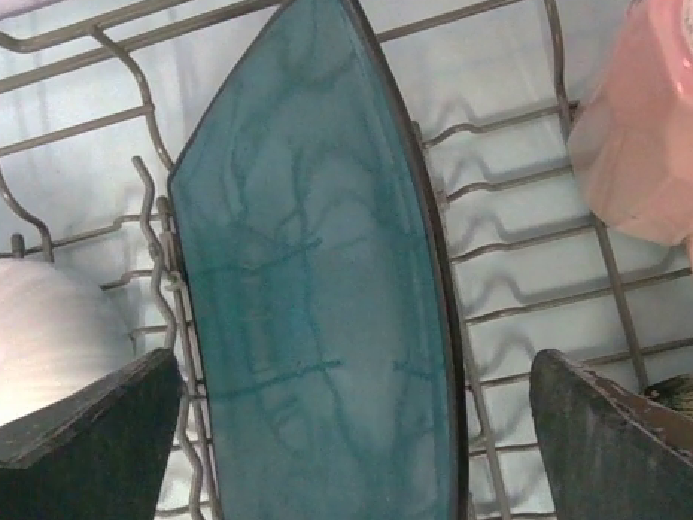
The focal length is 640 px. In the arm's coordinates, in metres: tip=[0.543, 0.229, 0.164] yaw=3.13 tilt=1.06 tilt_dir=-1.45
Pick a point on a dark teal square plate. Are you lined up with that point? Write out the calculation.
Dark teal square plate: pixel (315, 303)
Where the gripper would land, going straight down: (372, 368)
Offset right in the image ≈ -0.020 m
Offset up in the image ≈ 0.020 m
Image right, in the arm's axes = (cos(yaw), sin(yaw)) = (cos(3.13), sin(3.13)) = (-1.000, 0.012)
Image up, in the arm's axes = (-sin(yaw), cos(yaw)) = (-0.012, -1.000)
Move = offset right × image right + offset up × image up = -0.020 × (-1.000, 0.012) + 0.020 × (-0.012, -1.000) = (0.020, -0.020) m
New position = tip + move = (0.543, 0.229) + (0.020, -0.020) = (0.563, 0.209) m
Distance to move = √(0.020² + (-0.020)²) = 0.028 m
Lined up (within 0.02 m)? 0.028 ≥ 0.02, so no
